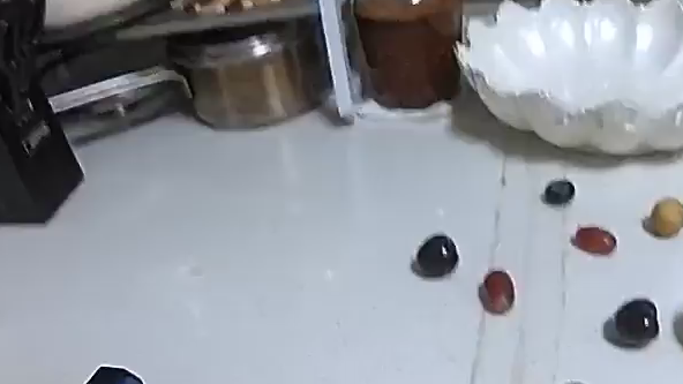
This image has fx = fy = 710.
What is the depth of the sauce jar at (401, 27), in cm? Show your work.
Real size ≈ 9.7 cm
Endpoints: (357, 27), (462, 27)
Size in the image = 462 − 357 = 105 px
Depth = focal length × real size / size in the image = 710 × 9.7 / 105 = 65.6 cm
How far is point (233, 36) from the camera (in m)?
0.624
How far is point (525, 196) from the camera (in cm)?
53.5
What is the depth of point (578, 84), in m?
0.680
